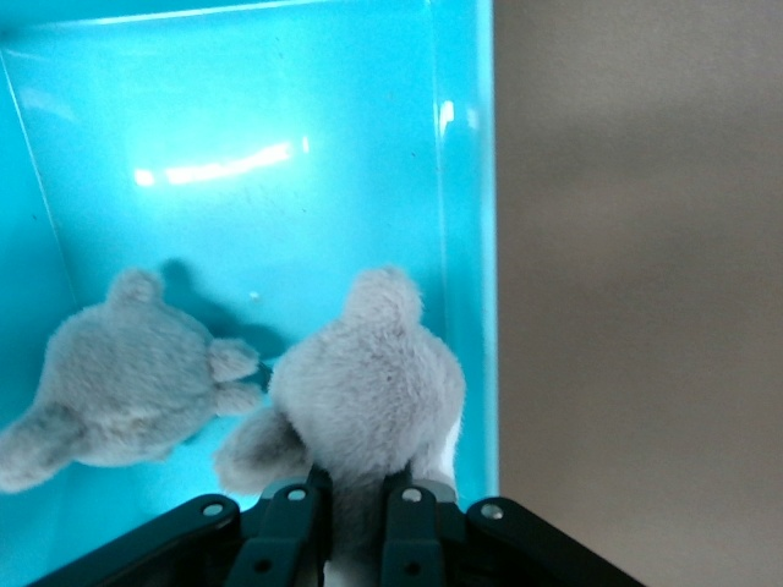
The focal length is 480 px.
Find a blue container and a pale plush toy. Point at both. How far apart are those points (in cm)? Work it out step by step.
Blue container: at (262, 152), depth ~ 25.0 cm
Pale plush toy: at (137, 376), depth ~ 22.4 cm
Gap across the image ~ 12.6 cm
Depth gap = 25.0 - 22.4 = 2.6 cm
Total distance = sqrt(gap across the image**2 + depth gap**2) = sqrt(12.6**2 + 2.6**2) = 12.9 cm
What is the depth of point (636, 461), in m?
0.306
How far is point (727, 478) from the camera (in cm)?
30.9
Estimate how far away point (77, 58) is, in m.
0.238
